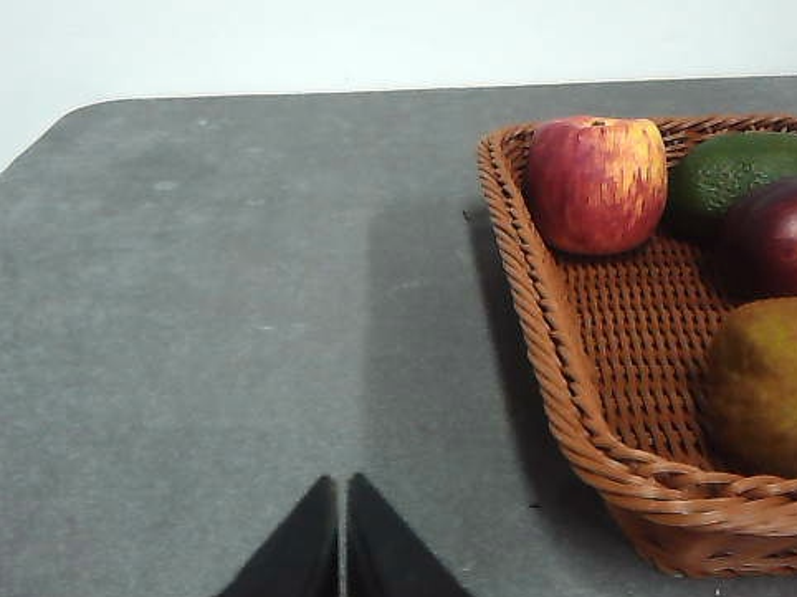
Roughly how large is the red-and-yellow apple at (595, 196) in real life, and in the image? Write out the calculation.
Actual size ≈ 6.7 cm
Opposite edges: (595, 118), (595, 253)
Size in pixels = 253 - 118 = 135 px
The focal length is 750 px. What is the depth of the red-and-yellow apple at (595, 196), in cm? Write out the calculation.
Depth = focal length * actual size / size in pixels = 750 * 6.7 / 135 = 37.2 cm
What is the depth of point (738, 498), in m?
0.195
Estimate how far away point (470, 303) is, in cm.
38.8
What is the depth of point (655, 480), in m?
0.201
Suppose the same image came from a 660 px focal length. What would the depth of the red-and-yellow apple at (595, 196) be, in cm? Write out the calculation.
Depth = focal length * actual size / size in pixels = 660 * 6.7 / 135 = 32.8 cm
